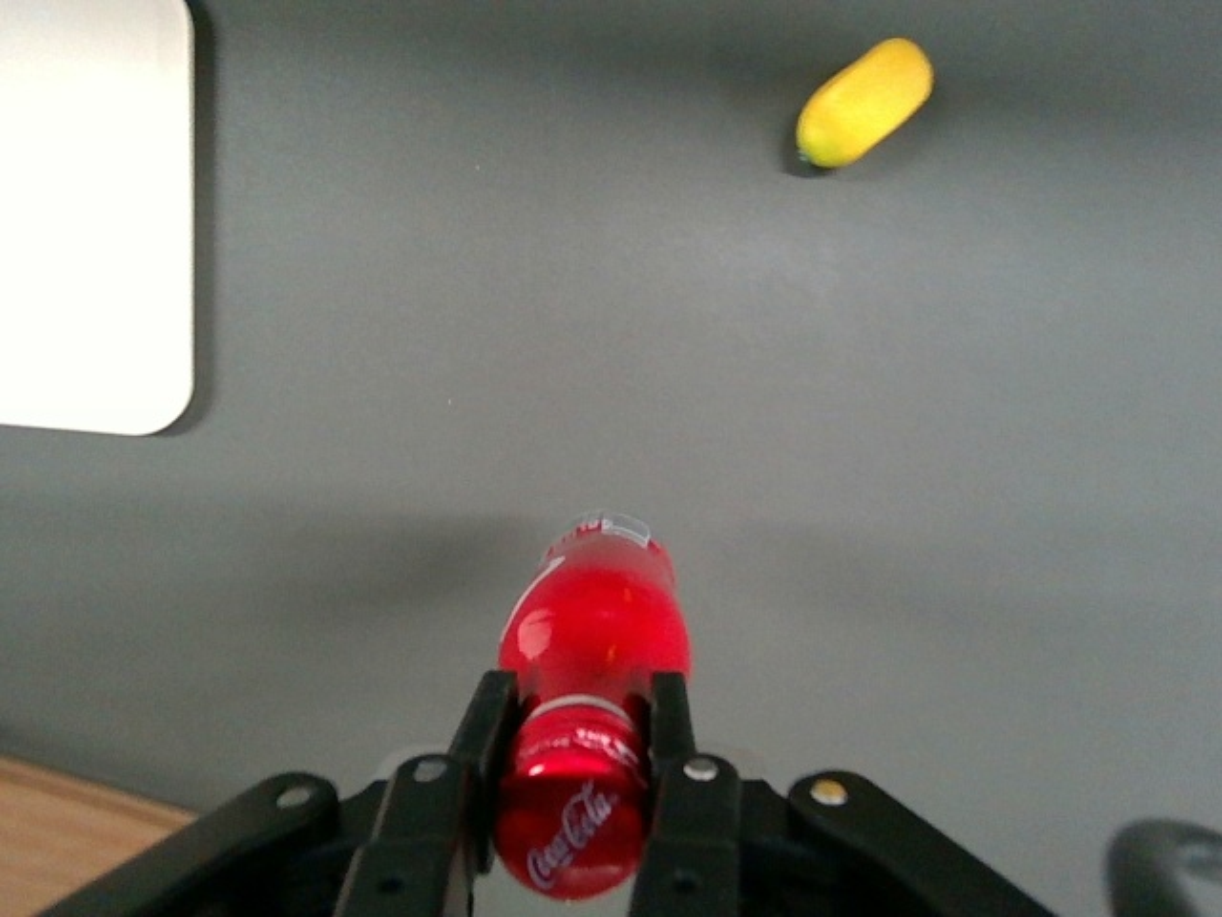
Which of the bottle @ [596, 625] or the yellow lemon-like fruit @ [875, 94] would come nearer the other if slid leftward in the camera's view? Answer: the yellow lemon-like fruit
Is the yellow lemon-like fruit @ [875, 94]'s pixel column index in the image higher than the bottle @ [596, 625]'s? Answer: yes
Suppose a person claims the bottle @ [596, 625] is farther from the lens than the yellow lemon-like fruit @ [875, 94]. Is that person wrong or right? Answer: wrong
